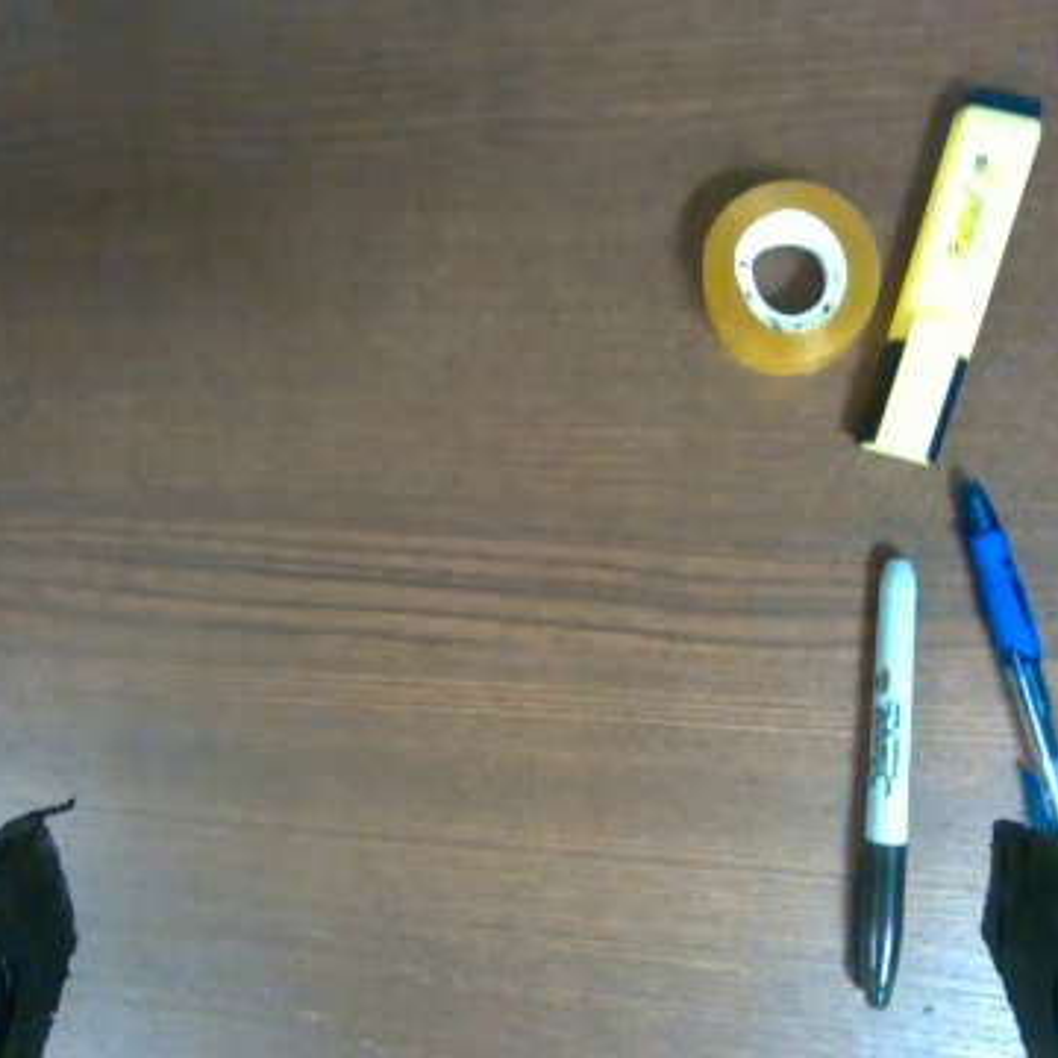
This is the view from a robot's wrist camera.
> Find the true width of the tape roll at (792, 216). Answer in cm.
5.3
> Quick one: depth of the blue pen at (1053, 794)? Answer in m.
0.284
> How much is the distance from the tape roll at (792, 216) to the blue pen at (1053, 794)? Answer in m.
0.193
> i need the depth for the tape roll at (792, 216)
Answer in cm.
29.4
